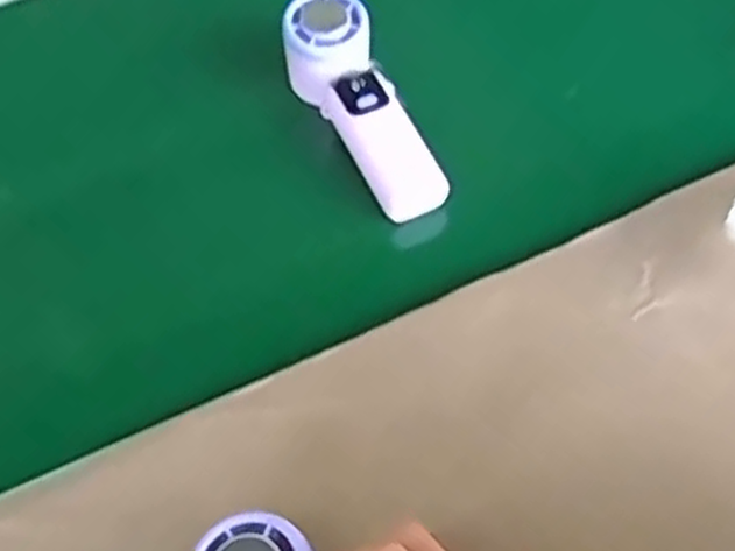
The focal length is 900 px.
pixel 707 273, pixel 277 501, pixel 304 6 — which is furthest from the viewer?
pixel 304 6

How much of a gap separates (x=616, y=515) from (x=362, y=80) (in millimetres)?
314

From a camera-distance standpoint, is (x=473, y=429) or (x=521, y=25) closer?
(x=473, y=429)

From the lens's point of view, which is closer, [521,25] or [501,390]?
[501,390]

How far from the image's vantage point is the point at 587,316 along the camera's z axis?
1.646ft

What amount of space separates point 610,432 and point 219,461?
214 mm

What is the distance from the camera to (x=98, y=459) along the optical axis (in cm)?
46.3

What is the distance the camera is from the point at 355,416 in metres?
0.486

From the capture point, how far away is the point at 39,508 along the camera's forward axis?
1.471 ft

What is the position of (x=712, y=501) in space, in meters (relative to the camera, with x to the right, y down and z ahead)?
(0.186, 0.122, 0.472)

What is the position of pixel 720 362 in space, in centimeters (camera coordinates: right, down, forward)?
(19.4, 4.8, 48.9)

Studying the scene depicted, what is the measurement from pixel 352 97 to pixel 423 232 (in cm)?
9.7

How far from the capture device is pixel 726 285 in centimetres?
50.2

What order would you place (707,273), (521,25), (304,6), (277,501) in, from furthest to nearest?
1. (521,25)
2. (304,6)
3. (707,273)
4. (277,501)

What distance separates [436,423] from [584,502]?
0.092 m

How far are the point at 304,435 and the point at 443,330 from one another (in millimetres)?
98

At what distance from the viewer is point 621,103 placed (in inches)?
31.32

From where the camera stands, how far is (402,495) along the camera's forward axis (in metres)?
0.477

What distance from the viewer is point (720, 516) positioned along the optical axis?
0.469 m

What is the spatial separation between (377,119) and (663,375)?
0.236 m

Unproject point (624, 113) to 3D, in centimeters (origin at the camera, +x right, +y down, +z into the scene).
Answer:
(22.5, -13.9, 79.8)

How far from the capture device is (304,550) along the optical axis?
1.250ft
